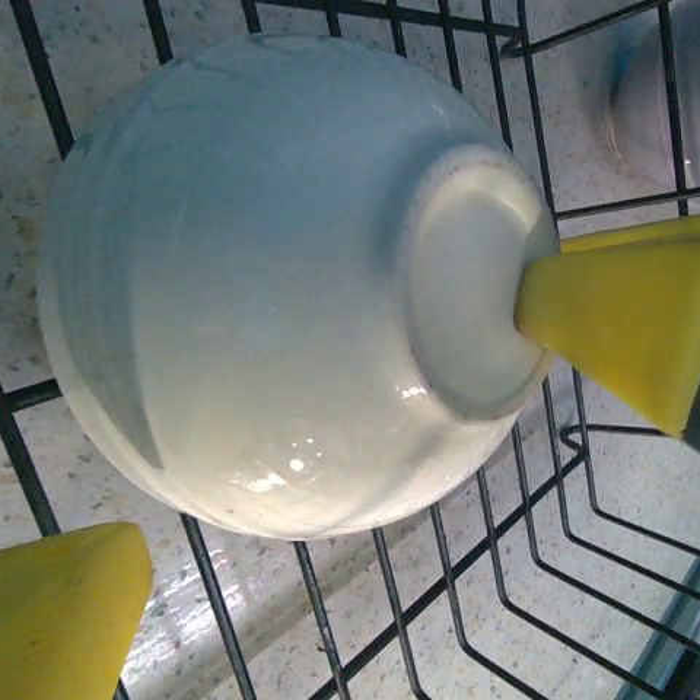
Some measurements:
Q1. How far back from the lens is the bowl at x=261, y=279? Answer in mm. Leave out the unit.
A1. 84

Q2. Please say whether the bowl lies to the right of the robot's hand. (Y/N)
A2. N.

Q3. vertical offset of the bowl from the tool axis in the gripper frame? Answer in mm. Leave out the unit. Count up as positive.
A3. 44

